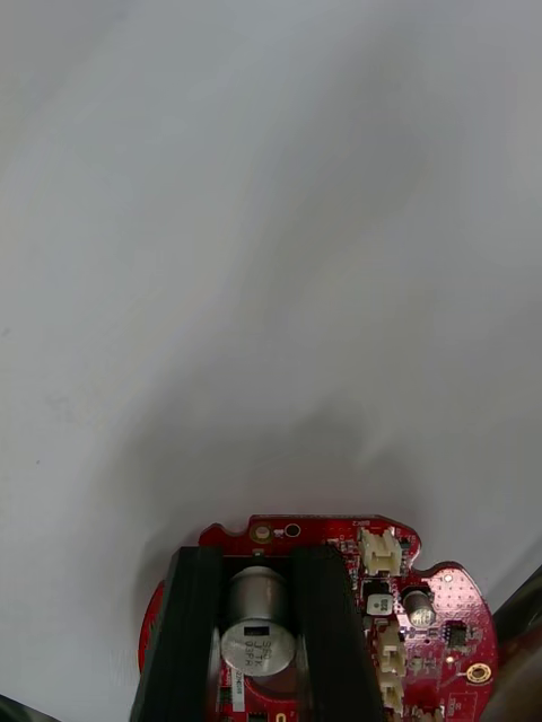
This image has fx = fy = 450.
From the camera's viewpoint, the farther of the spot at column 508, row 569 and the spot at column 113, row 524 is the spot at column 508, row 569.
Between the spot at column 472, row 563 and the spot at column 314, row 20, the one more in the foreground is the spot at column 314, row 20.
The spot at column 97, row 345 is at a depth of 3.9 inches.
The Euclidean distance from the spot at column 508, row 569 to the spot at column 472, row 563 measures 0.6 inches.
